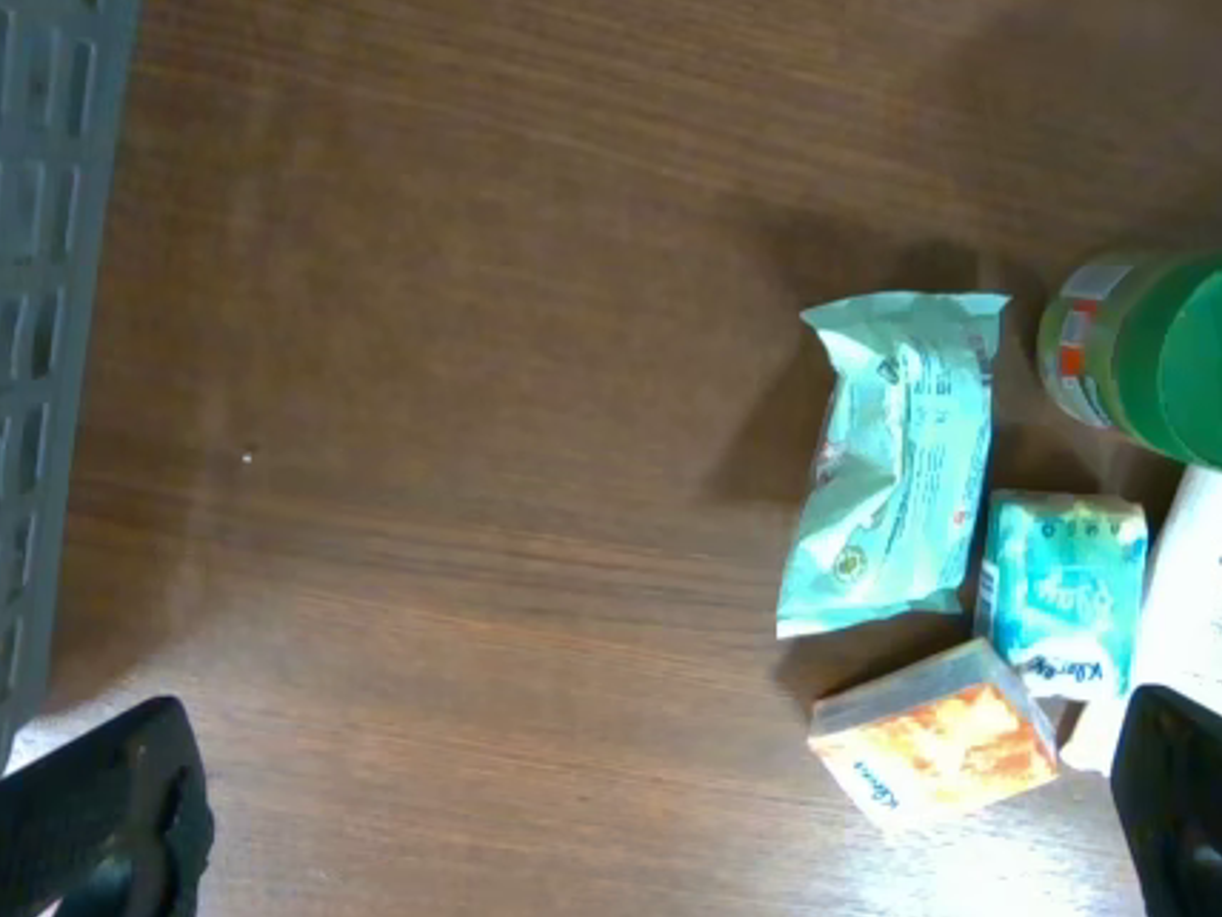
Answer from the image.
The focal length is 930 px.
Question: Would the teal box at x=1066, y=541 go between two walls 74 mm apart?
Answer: yes

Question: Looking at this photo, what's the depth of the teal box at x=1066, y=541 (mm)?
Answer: roughly 330 mm

